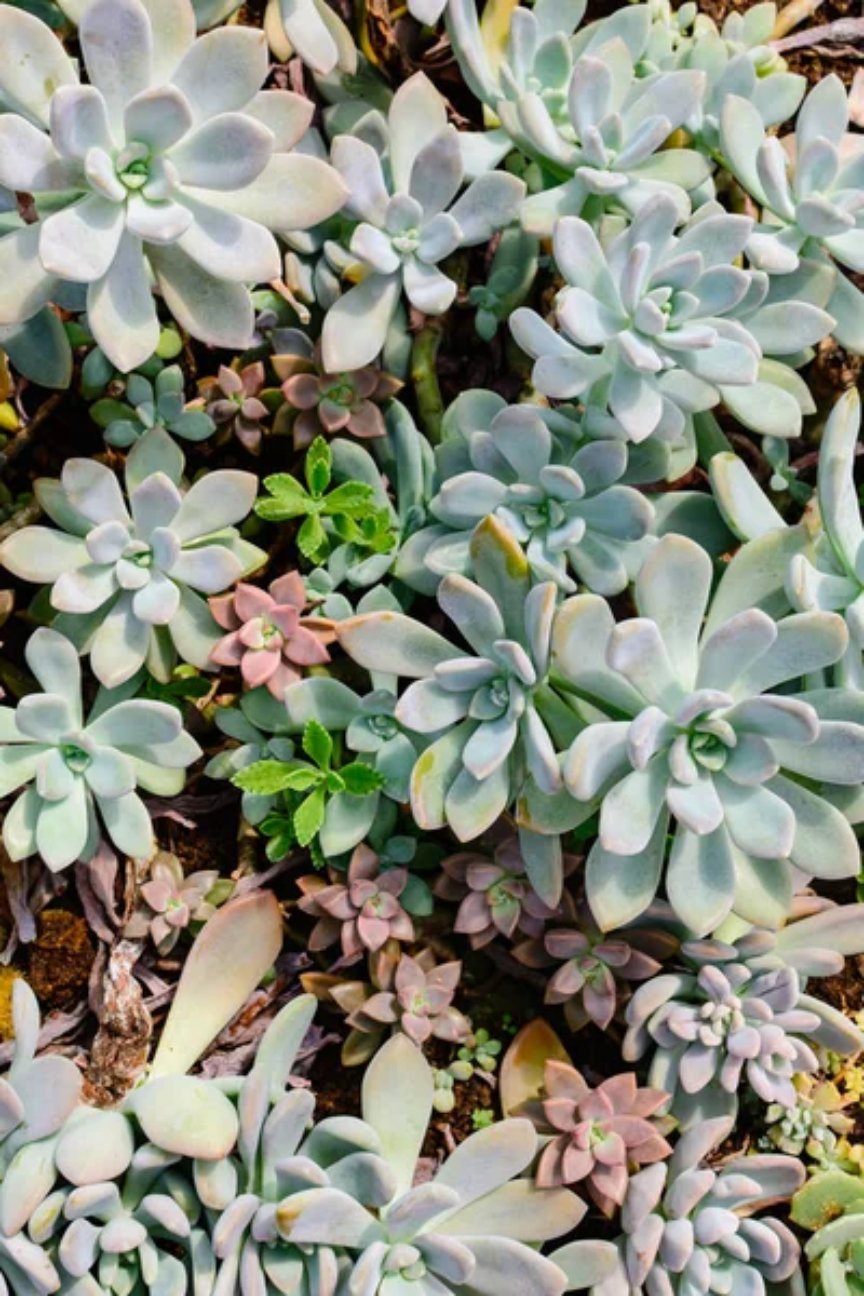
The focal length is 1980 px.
How far does the echeveria rosette at (476, 692) extend at its longest? Reply in plain English.
Answer:
At its longest, the echeveria rosette at (476, 692) measures roughly 4in.
Ignore everything else; how wide is the clump of succulents at (668, 325)? Reply in plain English.
Answer:
To fit around the clump of succulents at (668, 325), the fingers should spread 4in.
Set the gripper width for the pink succulent rosette at (599, 1132): how wide is it? Reply in plain English.
Answer:
The physical width of the pink succulent rosette at (599, 1132) comes out to 2in.
width check, the small green leafy sprout at (307, 787) vs 1in: is it wider
True or false?
Answer:
True.
